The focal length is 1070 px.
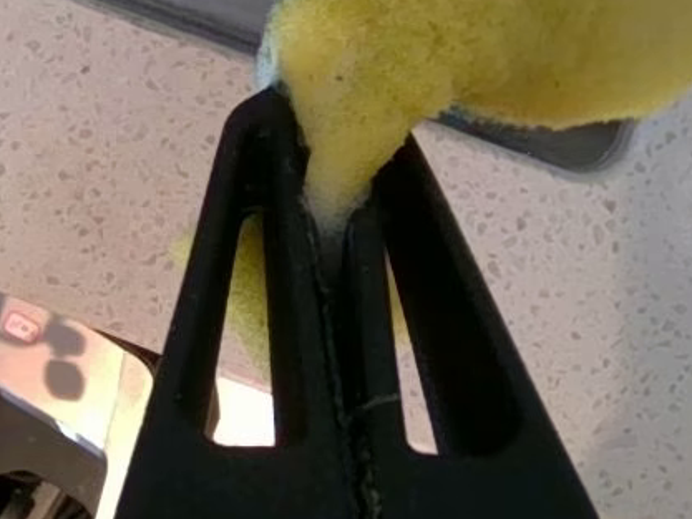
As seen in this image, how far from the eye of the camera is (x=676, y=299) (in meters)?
0.358

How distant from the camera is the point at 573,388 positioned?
36.0 cm

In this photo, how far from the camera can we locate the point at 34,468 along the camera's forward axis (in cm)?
103.5

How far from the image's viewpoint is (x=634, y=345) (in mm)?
360

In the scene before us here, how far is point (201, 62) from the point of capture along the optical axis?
0.344m

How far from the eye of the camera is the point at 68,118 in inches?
13.53

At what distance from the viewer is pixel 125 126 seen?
34.5cm

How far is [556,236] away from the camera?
1.163ft

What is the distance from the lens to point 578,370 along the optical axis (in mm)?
360
